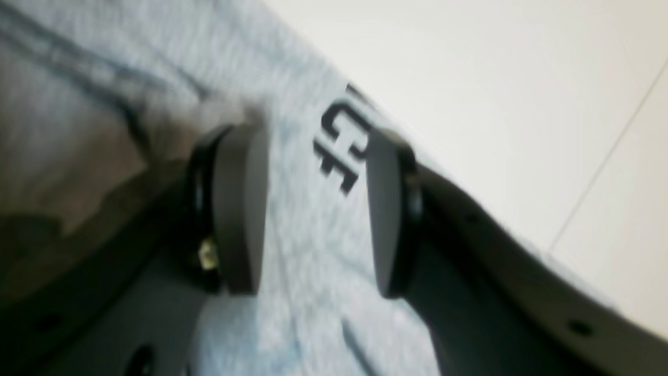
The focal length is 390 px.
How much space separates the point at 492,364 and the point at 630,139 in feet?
0.981

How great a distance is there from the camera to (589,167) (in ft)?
0.904

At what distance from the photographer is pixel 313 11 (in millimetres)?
202

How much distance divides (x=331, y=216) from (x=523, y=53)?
165mm

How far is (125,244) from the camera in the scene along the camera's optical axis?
0.073m

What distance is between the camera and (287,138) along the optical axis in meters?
0.195

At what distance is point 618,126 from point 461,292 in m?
0.285

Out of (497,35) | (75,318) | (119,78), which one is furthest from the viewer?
(497,35)

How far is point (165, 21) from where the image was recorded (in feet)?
0.573

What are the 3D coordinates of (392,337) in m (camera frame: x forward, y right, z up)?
(0.214, 0.031, -0.080)

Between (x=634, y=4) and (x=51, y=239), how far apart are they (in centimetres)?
39.7

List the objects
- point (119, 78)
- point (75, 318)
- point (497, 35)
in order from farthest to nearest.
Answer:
point (497, 35) → point (119, 78) → point (75, 318)

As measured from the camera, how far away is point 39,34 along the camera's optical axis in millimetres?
156

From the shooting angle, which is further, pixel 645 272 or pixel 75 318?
pixel 645 272

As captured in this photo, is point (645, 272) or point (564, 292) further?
point (645, 272)

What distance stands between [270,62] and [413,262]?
5.39 inches

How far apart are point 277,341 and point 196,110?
0.380 ft

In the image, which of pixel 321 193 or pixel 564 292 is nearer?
pixel 564 292

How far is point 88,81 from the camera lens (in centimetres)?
16.2

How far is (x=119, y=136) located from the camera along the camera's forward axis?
166 millimetres

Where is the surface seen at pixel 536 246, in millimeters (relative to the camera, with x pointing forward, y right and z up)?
(255, 127, -37)

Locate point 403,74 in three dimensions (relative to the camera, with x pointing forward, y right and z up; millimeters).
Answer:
(221, 38, 63)

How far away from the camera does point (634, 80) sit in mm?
296
